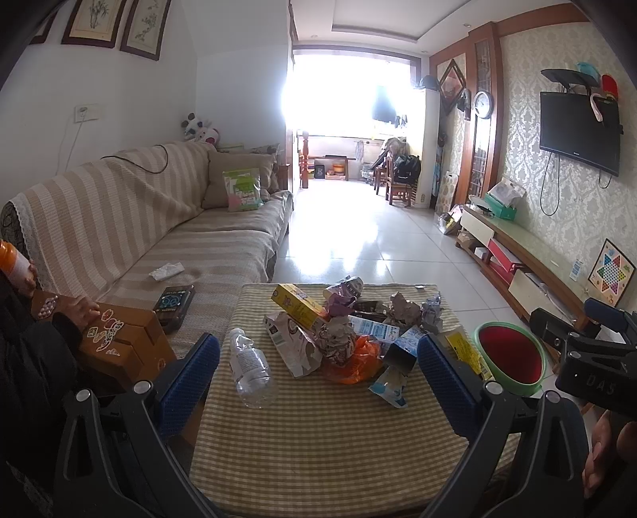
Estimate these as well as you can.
**Question:** Compute the norm of the vector from the surface at (303, 179) to the surface at (228, 93). A rough figure will do.
**Answer:** Close to 7 feet.

**Question:** Which is at a greater distance from the camera, the surface at (366, 232) or the surface at (413, 94)?
**Answer:** It's the surface at (413, 94).

**Question:** Quick one: depth of the surface at (309, 439)? A rough figure will do.
**Answer:** Close to 1 foot.

**Question:** Estimate the true distance between the surface at (366, 232) and the surface at (275, 219). A rough figure will do.
**Answer:** They're about 4 feet apart.

**Question:** What depth does the camera see the surface at (303, 179) at? A rough figure will do.
**Answer:** The surface at (303, 179) sits about 12 feet away.

**Question:** What's the depth to the surface at (228, 93)? A rough figure will do.
**Answer:** Approximately 5 feet.

